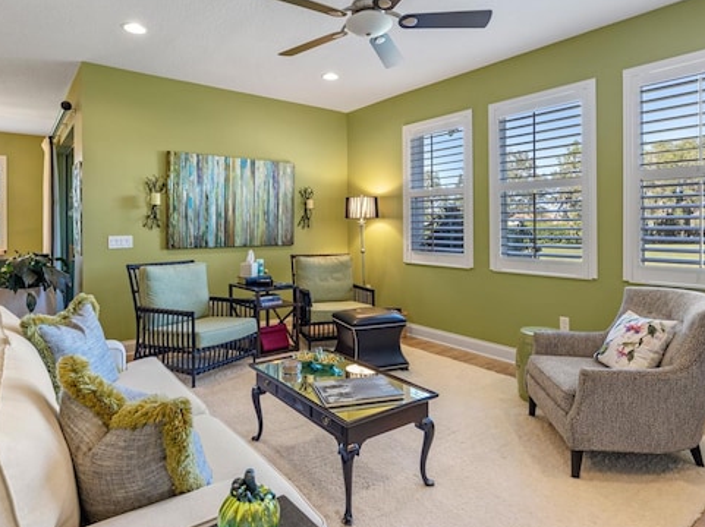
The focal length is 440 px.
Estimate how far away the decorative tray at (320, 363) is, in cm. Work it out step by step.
Endpoints: (297, 359), (341, 360)
True span: about 26.4 cm
Apparent span = sqrt((341 - 297)^2 + (360 - 359)^2) = 44 px
Depth = focal length * true span / apparent span = 440 * 26.4 / 44 = 264.0 cm
